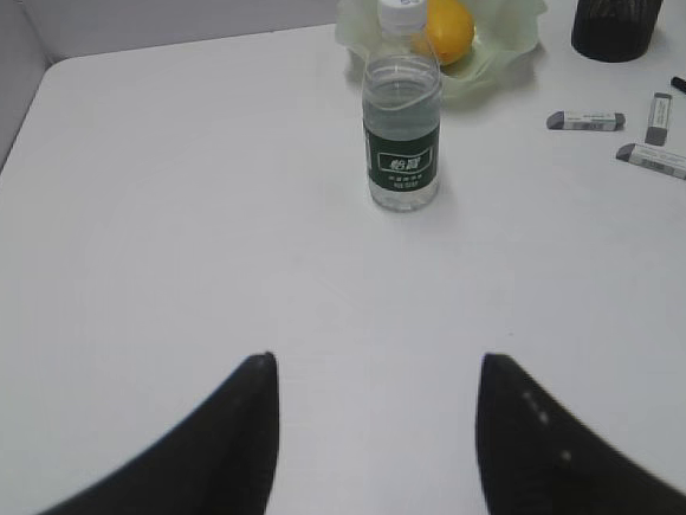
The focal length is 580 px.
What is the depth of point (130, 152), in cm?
55.9
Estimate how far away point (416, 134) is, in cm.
42.2
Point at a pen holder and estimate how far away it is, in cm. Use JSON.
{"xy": [619, 6], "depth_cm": 56.5}
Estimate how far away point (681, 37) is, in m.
0.62
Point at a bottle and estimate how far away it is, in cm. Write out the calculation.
Location: (401, 77)
Edge pixels: (363, 97), (440, 97)
Apparent size = 440 - 363 = 77 px
Real size ≈ 5.5 cm
Depth = focal length × real size / apparent size = 580 × 5.5 / 77 = 41.4 cm
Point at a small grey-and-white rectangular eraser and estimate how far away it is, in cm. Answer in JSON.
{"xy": [666, 162], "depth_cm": 48.4}
